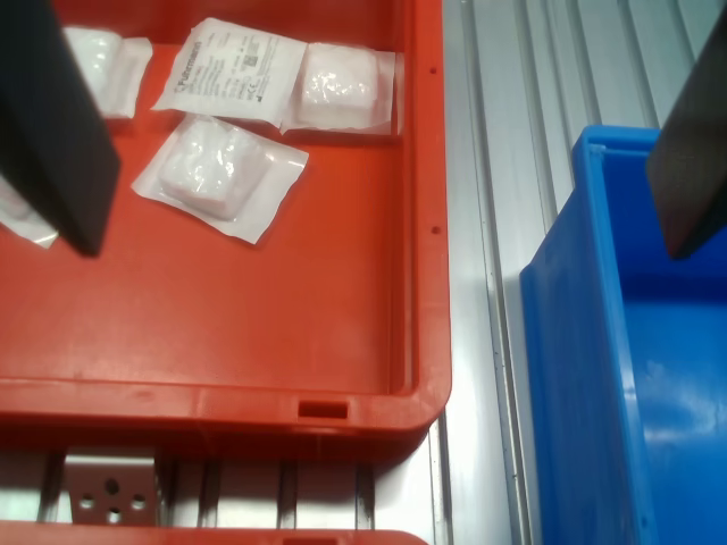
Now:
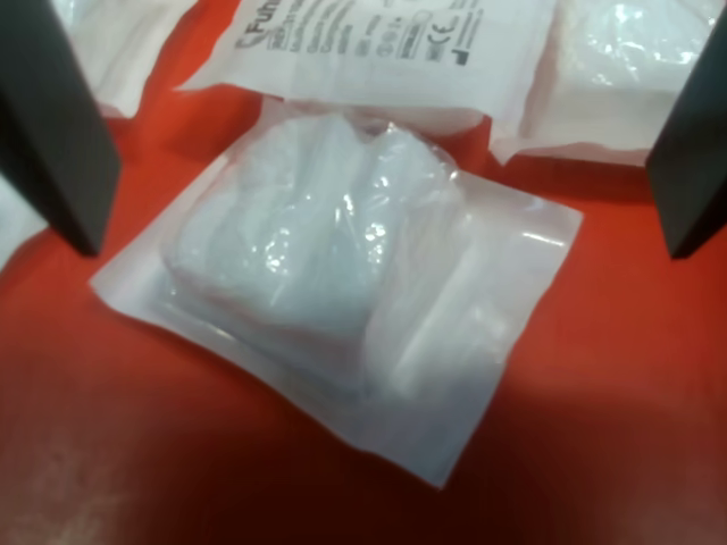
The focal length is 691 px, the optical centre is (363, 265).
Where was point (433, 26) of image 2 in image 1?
[250, 85]
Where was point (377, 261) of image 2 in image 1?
[230, 176]
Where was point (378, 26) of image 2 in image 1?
[229, 84]
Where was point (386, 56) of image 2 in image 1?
[232, 98]
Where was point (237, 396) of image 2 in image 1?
[188, 223]
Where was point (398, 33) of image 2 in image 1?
[236, 88]
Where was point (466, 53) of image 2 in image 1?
[261, 97]
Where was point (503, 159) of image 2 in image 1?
[282, 133]
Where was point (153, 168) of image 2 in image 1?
[144, 139]
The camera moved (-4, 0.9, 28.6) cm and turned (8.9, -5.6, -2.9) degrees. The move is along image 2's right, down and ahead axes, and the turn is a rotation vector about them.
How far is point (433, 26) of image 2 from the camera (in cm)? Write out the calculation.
In image 1: (250, 85)
Lens distortion: small
With the camera's turn undone = (250, 85) rotated by (-8.9, 5.6, 2.9) degrees = (327, 194)
Disparity in y = 194 - 26 = 168 px
Pixels from centre = 194 - 265 = -71 px
Depth = (focal length * move down - pixels from centre * move ahead) / disparity = (691 * 0.9 - (-71) * 28.6) / 168 = (621.9 - (-2030.6)) / 168 = 2652.5 / 168 = 15.8 cm
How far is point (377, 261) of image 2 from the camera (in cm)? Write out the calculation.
In image 1: (230, 176)
Lens distortion: small
With the camera's turn undone = (230, 176) rotated by (-8.9, 5.6, 2.9) degrees = (302, 280)
Disparity in x = 302 - 377 = -75 px
Pixels from centre = 302 - 363 = -61 px
Depth = (focal length * move right - pixels from centre * move ahead) / disparity = (691 * (-4) - (-61) * 28.6) / (-75) = (-2764 - (-1744.6)) / (-75) = -1019.4 / (-75) = 13.6 cm
